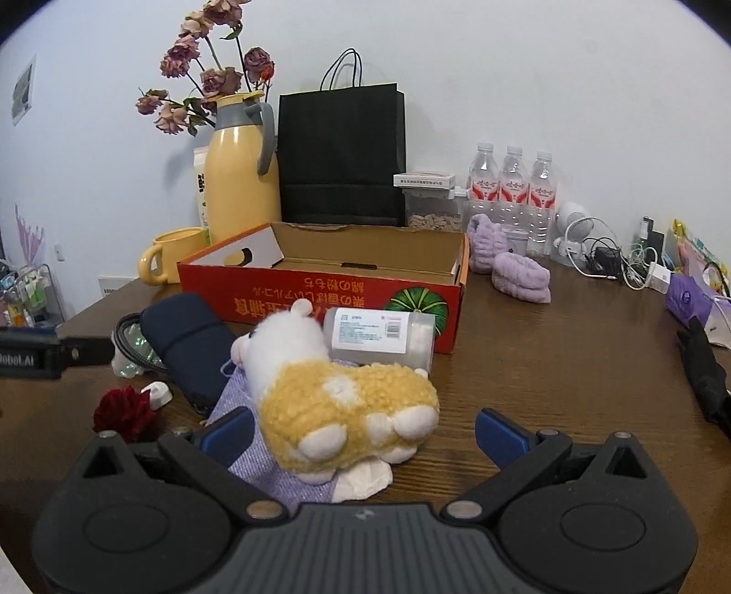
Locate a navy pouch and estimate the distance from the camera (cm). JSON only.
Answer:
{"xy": [192, 343], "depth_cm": 25.3}

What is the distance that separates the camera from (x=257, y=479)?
0.582 ft

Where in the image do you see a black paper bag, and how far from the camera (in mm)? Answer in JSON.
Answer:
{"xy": [341, 156], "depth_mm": 588}

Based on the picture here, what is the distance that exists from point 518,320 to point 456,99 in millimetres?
500

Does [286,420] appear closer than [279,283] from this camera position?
Yes

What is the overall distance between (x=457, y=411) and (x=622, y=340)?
0.895 ft

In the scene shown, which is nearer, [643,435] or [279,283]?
[643,435]

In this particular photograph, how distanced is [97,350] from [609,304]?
613 mm

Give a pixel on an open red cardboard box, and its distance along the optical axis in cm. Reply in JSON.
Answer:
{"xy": [320, 293], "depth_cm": 32.0}

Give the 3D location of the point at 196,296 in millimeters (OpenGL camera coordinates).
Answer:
(-168, 33, -305)

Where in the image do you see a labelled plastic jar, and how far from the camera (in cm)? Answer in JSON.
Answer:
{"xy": [379, 336], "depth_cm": 24.3}

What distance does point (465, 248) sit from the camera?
0.387 metres

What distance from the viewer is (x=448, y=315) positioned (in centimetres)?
29.4

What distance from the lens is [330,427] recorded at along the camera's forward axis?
0.505ft

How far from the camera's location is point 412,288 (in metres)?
0.292

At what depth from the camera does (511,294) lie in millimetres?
438

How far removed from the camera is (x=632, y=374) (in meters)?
0.275

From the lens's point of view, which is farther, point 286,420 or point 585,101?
point 585,101

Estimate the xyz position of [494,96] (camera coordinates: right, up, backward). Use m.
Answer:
(0.262, 0.481, -0.542)

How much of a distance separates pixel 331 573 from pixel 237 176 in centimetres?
57.4

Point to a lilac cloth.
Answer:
[270,457]

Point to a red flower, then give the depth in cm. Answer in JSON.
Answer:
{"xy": [124, 411], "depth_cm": 19.4}

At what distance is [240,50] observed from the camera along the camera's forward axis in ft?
1.858
